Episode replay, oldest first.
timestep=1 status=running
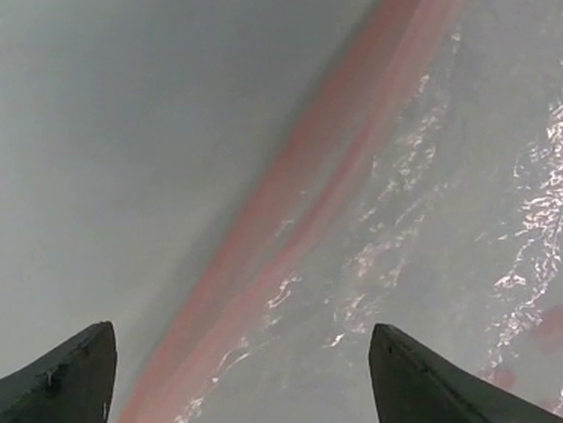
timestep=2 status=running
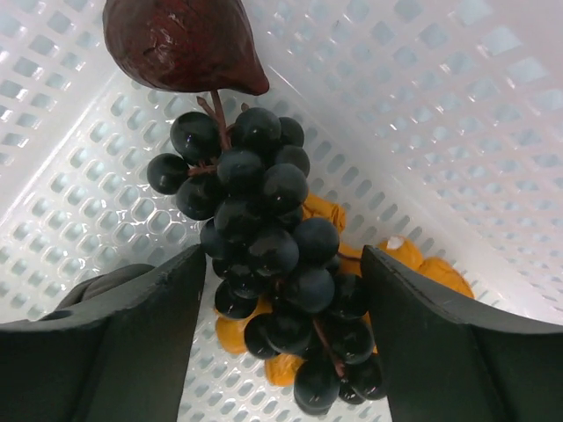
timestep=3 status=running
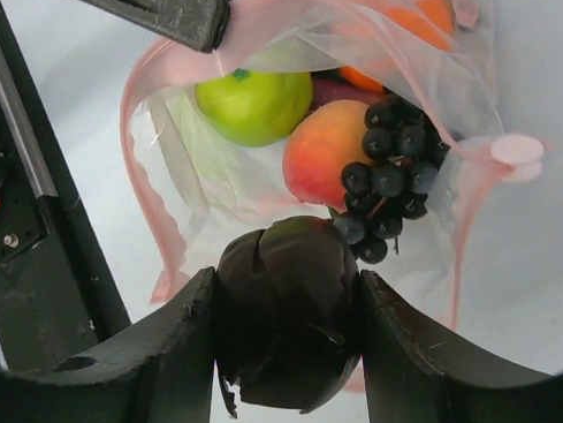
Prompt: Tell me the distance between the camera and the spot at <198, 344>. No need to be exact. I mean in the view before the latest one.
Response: 19cm

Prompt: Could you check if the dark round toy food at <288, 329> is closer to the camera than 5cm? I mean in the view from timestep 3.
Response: no

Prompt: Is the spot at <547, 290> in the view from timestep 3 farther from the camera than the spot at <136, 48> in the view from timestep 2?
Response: yes

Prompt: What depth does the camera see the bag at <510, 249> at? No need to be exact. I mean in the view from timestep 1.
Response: 24cm

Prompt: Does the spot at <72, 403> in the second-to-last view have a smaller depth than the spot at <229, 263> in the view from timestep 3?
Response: yes

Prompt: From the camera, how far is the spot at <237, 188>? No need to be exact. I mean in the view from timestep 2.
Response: 12cm

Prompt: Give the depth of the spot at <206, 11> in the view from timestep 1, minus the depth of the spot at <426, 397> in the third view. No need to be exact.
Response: 11cm

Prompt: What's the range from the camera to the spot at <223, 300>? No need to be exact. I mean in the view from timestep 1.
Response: 22cm

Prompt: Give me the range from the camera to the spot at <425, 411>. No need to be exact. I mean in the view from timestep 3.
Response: 7cm

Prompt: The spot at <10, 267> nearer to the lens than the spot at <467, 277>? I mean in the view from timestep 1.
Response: yes

